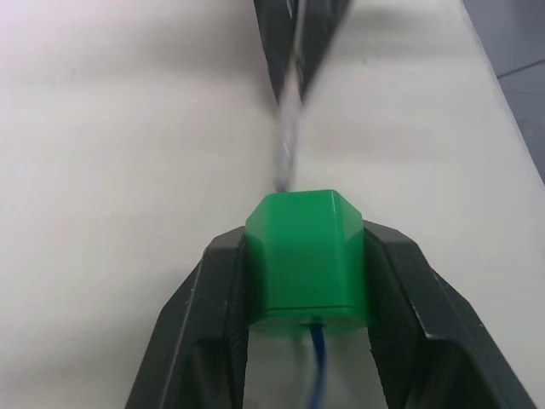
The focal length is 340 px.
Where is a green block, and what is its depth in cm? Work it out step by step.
Location: (303, 234)
Edges: (302, 192), (309, 325)
Apparent size = sqrt((309 - 302)^2 + (325 - 192)^2) = 133 px
Physical size ≈ 3.0 cm
Depth = focal length * physical size / apparent size = 340 * 3.0 / 133 = 7.7 cm
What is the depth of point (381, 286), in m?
0.070
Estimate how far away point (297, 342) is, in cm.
8.5
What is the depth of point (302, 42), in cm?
10.2
